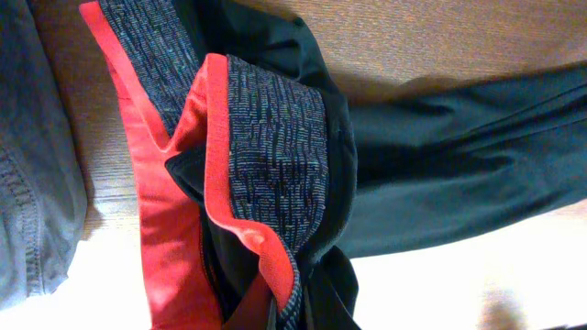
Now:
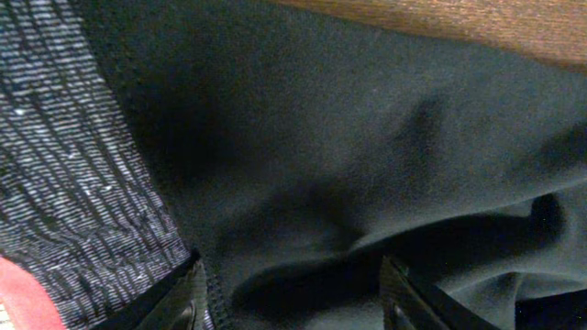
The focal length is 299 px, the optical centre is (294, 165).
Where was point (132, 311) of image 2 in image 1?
on the gripper
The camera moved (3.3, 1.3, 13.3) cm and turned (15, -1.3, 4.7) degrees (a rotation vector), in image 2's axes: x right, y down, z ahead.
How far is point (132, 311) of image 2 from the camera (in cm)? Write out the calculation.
Same point in image 1: it moves with the camera, so can't triangulate
Depth by eye ≈ 6.1 cm
